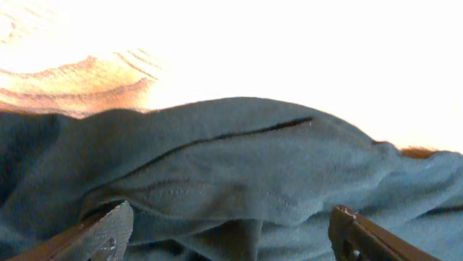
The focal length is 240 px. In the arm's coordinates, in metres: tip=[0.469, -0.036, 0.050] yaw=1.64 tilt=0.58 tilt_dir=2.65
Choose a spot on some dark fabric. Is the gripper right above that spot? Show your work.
Dark fabric: at (234, 170)
Spot straight below the gripper: (209, 194)
Offset right in the image ≈ 0.014 m
Offset up in the image ≈ 0.013 m
Image right, in the arm's axes = (cos(yaw), sin(yaw)) = (cos(1.64), sin(1.64)) = (-0.069, 0.998)
Image up, in the arm's axes = (-sin(yaw), cos(yaw)) = (-0.998, -0.069)
Move = offset right × image right + offset up × image up = 0.014 × (-0.069, 0.998) + 0.013 × (-0.998, -0.069) = (-0.014, 0.013) m
New position = tip + move = (0.469, -0.036) + (-0.014, 0.013) = (0.455, -0.023) m
Distance to move = √((-0.014)² + 0.013²) = 0.019 m
Lined up (within 0.02 m)? 0.019 < 0.02, so yes
